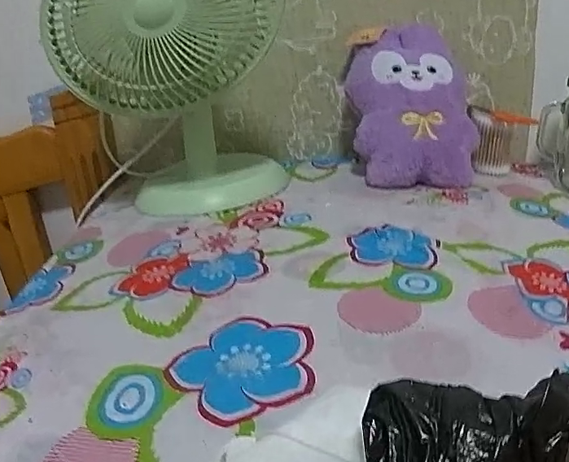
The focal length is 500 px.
(1) For this image, determine the depth of the surface at (561, 189). Answer in centimeters. Number only.
Solution: 53.8
(2) Compute the depth of the surface at (405, 346) in camera coordinates. Answer in centimeters. Number only.
Solution: 27.3
(3) Tell me how far into the scene the surface at (488, 263) sits, measured from the camera. Answer in centimeters. Number only.
Solution: 36.1
(4) From the camera's point of view, which is nearer: the surface at (348, 254) or the surface at (80, 163)?
Solution: surface at (348, 254)
